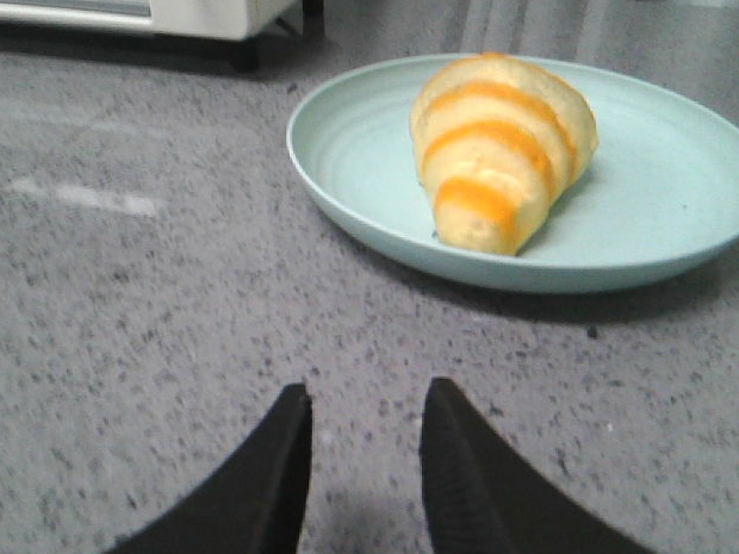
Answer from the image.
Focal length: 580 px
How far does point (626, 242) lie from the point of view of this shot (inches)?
9.1 inches
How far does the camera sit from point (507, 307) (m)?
0.206 metres
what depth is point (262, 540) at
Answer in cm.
6.6 centimetres
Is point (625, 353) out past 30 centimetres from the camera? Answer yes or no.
no
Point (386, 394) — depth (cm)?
17.4 centimetres
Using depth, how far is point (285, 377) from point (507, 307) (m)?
0.081 metres
